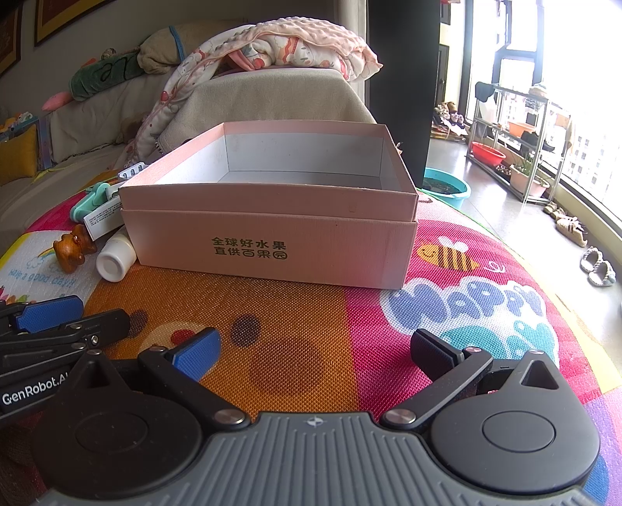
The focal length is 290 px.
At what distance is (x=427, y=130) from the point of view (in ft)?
3.017

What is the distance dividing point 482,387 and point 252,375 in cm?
10.5

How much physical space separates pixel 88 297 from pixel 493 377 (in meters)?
0.251

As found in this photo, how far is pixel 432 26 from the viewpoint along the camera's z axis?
67.1 cm

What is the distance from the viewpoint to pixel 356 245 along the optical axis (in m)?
0.166

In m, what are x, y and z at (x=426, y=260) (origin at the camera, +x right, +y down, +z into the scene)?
(0.084, -0.002, 0.208)

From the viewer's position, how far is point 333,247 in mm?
169

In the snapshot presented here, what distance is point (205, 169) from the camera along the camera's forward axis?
28.2cm

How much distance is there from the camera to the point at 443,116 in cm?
272.1

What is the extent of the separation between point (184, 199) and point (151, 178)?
6.3 cm

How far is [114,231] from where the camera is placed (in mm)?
233

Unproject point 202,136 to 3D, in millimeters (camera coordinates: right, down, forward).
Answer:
(-117, -131, 265)

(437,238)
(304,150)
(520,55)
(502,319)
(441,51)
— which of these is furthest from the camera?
(441,51)

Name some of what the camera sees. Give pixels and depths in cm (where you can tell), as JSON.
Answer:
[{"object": "teal basin", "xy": [447, 189]}, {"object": "white bottle", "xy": [116, 257], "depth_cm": 17.2}, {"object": "metal rack", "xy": [517, 144]}, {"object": "pink cardboard box", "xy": [268, 238], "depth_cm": 17.0}]

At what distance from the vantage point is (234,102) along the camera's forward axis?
0.390 m

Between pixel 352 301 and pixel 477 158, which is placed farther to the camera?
pixel 477 158

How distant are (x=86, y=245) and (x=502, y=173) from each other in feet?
8.104
